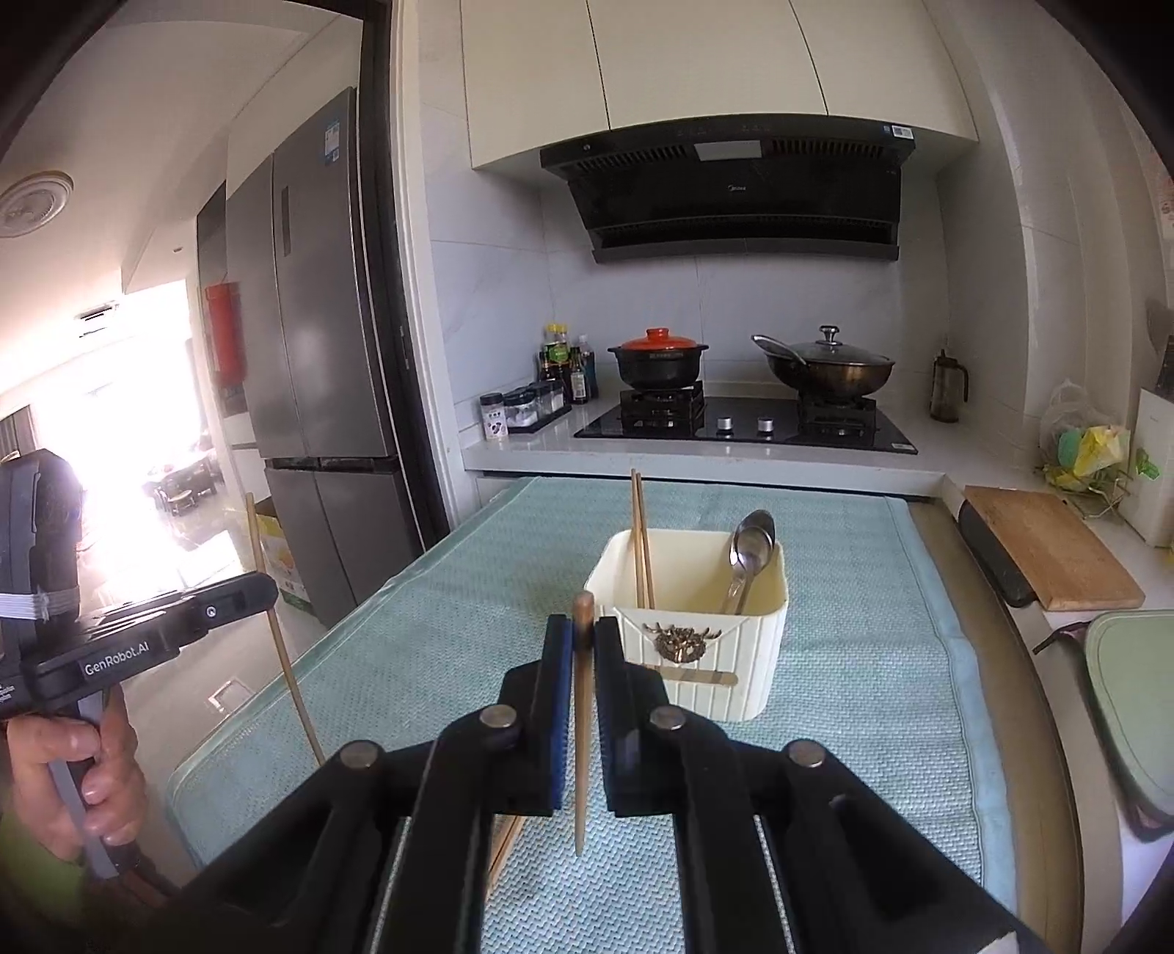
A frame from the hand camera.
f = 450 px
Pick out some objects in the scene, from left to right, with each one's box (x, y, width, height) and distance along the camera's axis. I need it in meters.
- gray refrigerator: [226, 89, 221, 536]; 1.164 m
- spice jar: [479, 393, 29, 47]; 1.025 m
- spice jar: [503, 386, 36, 44]; 1.076 m
- spice jar: [533, 380, 20, 38]; 1.161 m
- black range hood: [540, 114, 374, 149]; 0.787 m
- black gas stove: [575, 382, 342, 72]; 1.019 m
- cream plastic container: [585, 528, 203, 193]; 0.426 m
- metal spoon: [722, 510, 53, 103]; 0.385 m
- black wok with lid: [751, 325, 143, 76]; 0.794 m

